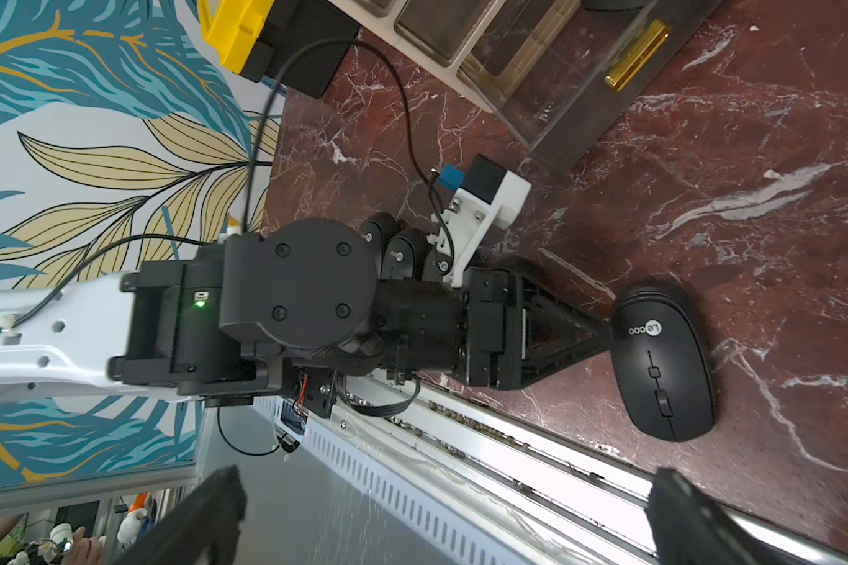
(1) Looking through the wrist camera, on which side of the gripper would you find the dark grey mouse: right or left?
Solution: right
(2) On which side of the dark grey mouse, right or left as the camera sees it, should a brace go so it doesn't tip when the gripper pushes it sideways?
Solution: right
